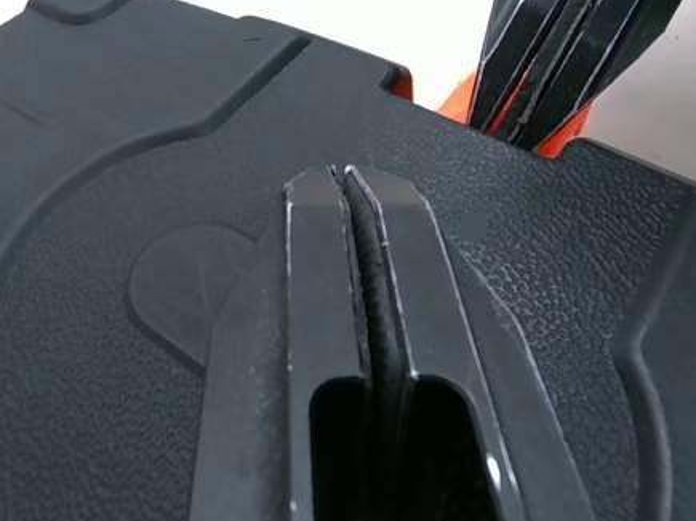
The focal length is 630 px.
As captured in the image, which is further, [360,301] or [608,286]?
[608,286]

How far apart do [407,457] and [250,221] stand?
54mm

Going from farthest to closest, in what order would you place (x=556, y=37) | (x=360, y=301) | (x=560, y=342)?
(x=556, y=37) > (x=560, y=342) > (x=360, y=301)

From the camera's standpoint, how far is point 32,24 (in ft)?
0.49

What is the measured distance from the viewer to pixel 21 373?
8.8 cm

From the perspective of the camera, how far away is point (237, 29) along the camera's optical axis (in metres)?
0.14

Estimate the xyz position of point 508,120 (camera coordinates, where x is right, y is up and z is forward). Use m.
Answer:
(0.034, 0.030, 0.136)

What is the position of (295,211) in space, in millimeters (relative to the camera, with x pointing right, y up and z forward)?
(-6, 6, 73)

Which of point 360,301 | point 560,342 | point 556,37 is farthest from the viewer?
point 556,37

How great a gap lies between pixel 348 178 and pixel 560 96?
2.43 inches

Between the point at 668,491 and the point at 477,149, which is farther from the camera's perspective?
the point at 477,149

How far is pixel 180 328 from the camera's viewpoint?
0.09 meters

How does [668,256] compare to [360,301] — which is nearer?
[360,301]

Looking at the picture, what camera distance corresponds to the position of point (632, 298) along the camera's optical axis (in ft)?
0.33

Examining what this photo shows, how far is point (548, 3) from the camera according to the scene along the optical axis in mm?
128

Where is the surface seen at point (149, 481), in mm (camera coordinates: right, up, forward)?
(-25, -28, 79)

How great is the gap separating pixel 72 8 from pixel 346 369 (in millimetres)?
135

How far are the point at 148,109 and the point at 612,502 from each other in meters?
0.10

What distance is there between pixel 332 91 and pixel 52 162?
5.7 centimetres

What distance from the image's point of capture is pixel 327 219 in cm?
7.2

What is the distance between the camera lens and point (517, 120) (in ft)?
0.44

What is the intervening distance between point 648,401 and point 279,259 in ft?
0.18

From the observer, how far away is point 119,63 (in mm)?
136
